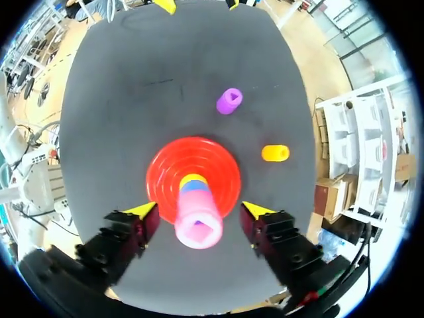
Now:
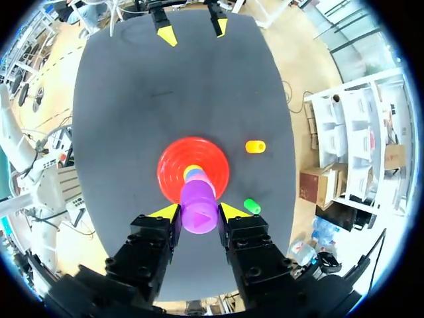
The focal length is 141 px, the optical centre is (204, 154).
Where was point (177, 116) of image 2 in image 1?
[177, 110]
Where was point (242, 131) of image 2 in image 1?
[257, 133]
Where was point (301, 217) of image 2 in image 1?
hidden
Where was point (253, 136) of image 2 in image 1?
[271, 140]
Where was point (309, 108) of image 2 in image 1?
[321, 115]
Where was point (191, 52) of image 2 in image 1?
[198, 39]
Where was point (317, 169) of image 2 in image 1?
[327, 180]
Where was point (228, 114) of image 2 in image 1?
[241, 110]
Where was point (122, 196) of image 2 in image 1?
[109, 203]
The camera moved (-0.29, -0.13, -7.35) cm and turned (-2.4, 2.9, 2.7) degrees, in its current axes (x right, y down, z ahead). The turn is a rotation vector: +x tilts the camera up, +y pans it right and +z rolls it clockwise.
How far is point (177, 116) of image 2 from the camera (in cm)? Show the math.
In image 1: (177, 110)
Lens distortion: small
With the camera's turn undone = (177, 110) rotated by (2.4, -2.9, -2.7) degrees = (167, 104)
Shift in y = 104 - 116 = -12 px
Pixels from centre = 104 - 154 = -50 px
Depth = (focal length · move down - pixels from centre · move ahead) / shift = (141 · (-0.13) - (-50) · (-7.35)) / (-12) = (-18.33 - 367.5) / (-12) = -385.83 / (-12) = 32.2 cm
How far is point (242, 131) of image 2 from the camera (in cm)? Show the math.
In image 1: (257, 133)
Lens distortion: small
With the camera's turn undone = (257, 133) rotated by (2.4, -2.9, -2.7) degrees = (248, 125)
Shift in x = 248 - 242 = 6 px, too small to triangulate
Depth by eye ≈ 35.2 cm
